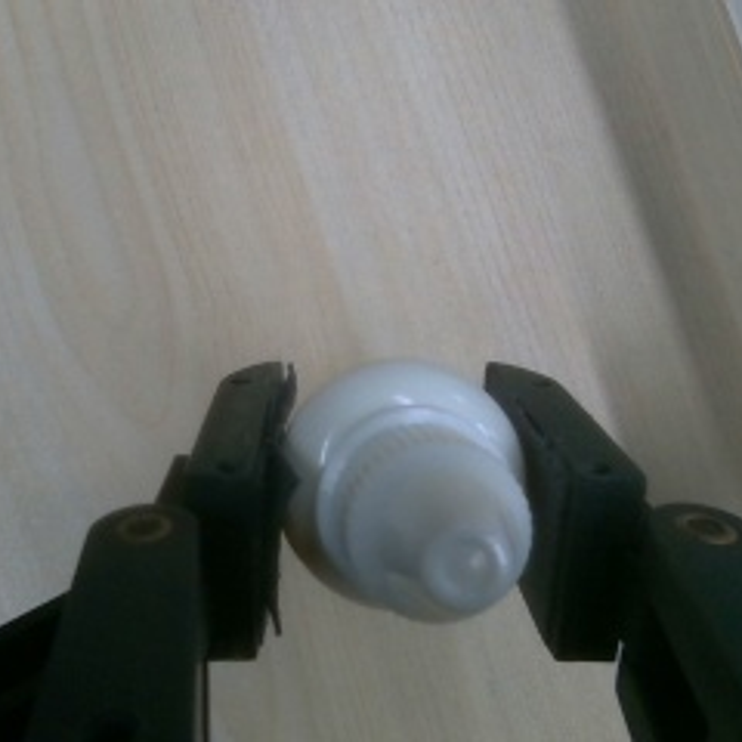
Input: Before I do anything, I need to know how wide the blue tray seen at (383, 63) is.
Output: I'd need a view that shows the blue tray, and this one doesn't.
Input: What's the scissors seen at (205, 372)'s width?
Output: I don't see any scissors in this image.
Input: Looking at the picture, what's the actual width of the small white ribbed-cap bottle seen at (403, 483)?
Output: Roughly 1.1 in.
